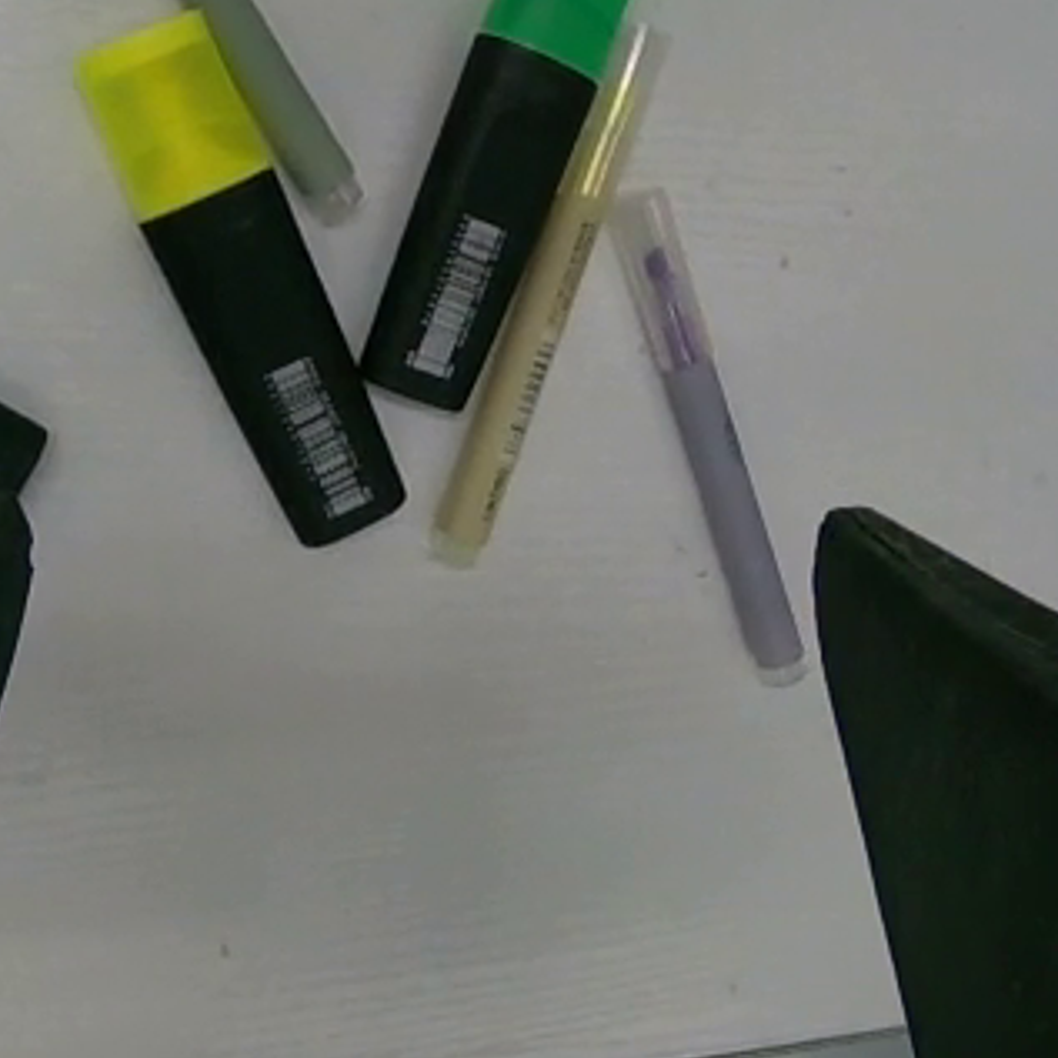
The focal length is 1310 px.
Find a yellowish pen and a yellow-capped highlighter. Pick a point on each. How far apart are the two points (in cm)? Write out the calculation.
Yellowish pen: at (552, 282), depth ≈ 27.0 cm
Yellow-capped highlighter: at (181, 138), depth ≈ 23.9 cm
Difference in the image plane ≈ 7.4 cm
Depth difference = 27.0 - 23.9 = 3.1 cm
Straight-line distance = sqrt(difference in the image plane^2 + depth difference^2) = sqrt(7.4^2 + 3.1^2) = 8.0 cm
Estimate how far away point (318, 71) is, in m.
0.259
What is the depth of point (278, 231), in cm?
24.7
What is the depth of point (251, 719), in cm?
27.0
